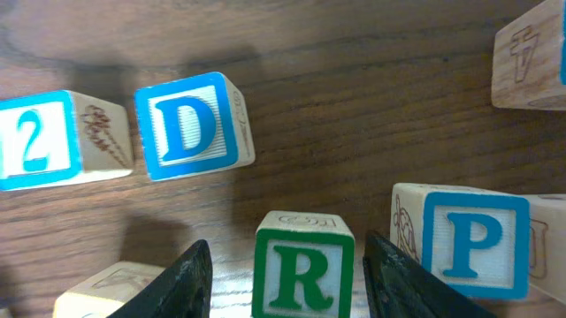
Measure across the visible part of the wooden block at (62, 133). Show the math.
True span ≈ 3.1 cm
Endpoints: (58, 91), (67, 184)
Span in pixels = √((67 - 58)² + (184 - 91)²) = 93 px
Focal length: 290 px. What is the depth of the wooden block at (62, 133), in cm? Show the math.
Distance from the camera = focal length × true span / span in pixels = 290 × 3.1 / 93 = 9.7 cm
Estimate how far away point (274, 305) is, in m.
0.086
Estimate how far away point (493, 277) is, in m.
0.081
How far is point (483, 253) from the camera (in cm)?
8.2
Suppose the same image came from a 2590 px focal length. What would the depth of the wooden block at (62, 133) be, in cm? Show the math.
Distance from the camera = focal length × true span / span in pixels = 2590 × 3.1 / 93 = 86.3 cm
